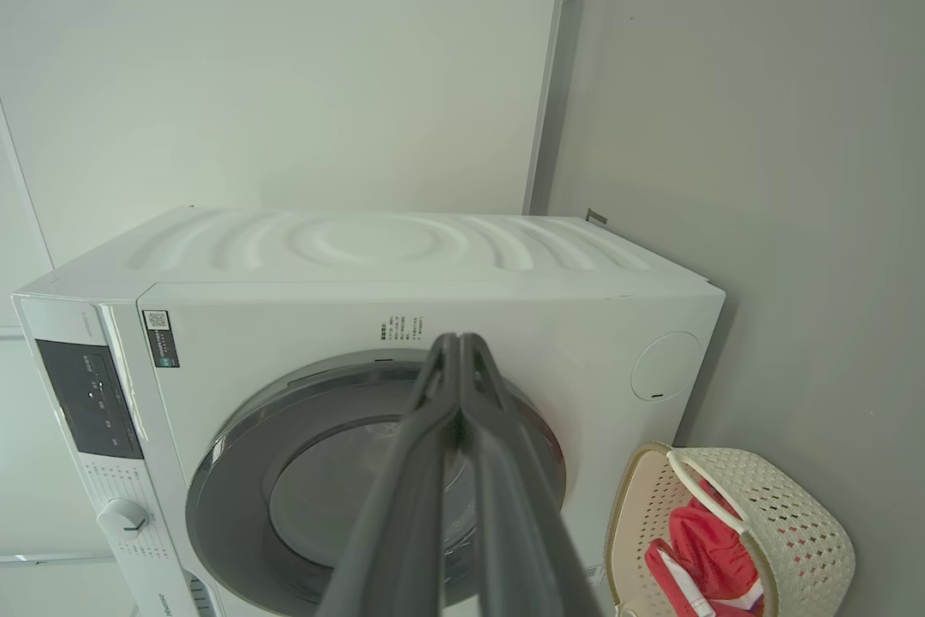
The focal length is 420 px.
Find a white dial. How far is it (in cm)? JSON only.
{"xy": [122, 517], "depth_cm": 42.6}
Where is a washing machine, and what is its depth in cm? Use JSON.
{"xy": [233, 332], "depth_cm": 36.5}
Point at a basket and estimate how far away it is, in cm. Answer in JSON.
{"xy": [796, 541], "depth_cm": 33.7}
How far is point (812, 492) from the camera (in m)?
0.39
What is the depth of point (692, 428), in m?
0.54
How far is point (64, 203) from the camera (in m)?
0.79
